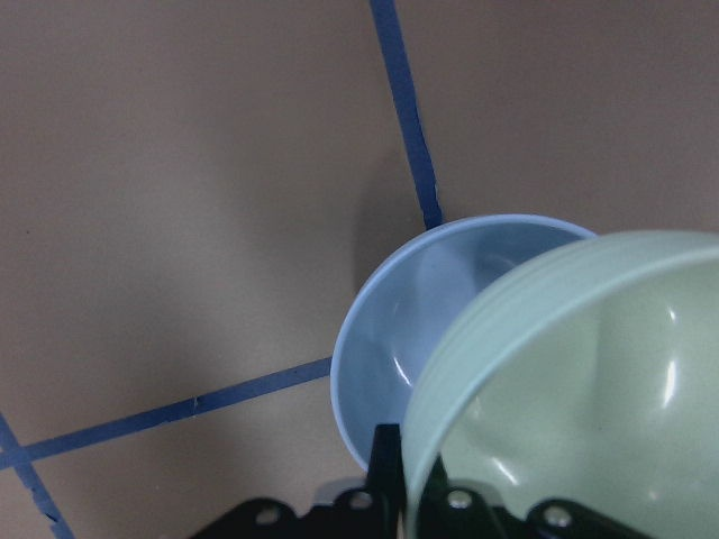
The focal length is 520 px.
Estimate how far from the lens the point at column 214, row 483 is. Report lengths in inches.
11.2 inches.
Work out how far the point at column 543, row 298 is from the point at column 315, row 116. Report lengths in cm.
14.4 centimetres.
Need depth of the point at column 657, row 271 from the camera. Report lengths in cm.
11.6 centimetres.
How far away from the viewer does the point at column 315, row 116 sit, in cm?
22.9 centimetres.
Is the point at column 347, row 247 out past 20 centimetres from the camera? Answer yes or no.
Yes.
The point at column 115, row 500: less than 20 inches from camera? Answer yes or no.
Yes.
